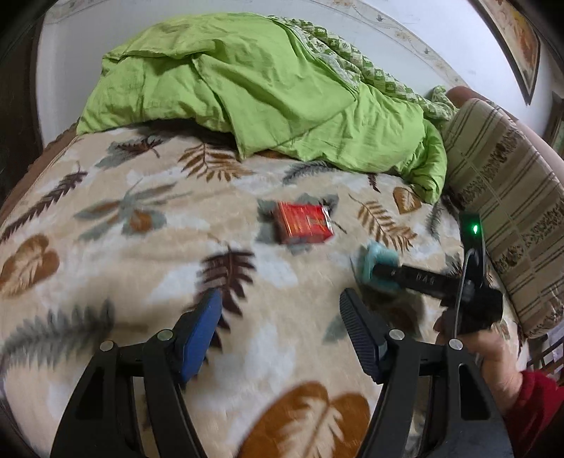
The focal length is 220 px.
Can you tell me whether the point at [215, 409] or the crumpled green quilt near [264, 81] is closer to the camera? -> the point at [215, 409]
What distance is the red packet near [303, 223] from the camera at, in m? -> about 0.283m
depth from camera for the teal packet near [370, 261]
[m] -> about 0.276m
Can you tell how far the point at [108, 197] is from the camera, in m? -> about 0.240m
